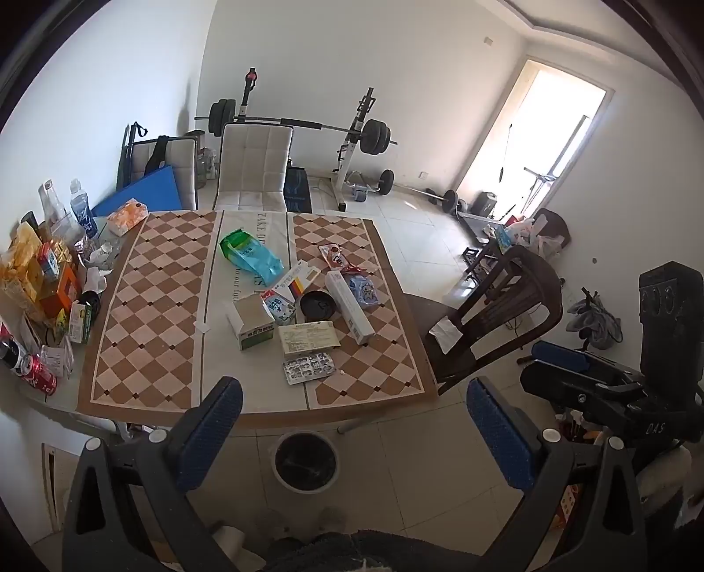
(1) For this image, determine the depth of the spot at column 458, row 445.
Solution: 125.5 cm.
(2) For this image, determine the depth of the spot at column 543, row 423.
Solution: 149.7 cm.
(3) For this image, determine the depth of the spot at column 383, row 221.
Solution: 242.5 cm.
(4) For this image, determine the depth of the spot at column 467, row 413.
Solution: 140.0 cm.
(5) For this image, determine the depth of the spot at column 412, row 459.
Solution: 114.9 cm.
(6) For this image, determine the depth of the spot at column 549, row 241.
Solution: 173.7 cm.
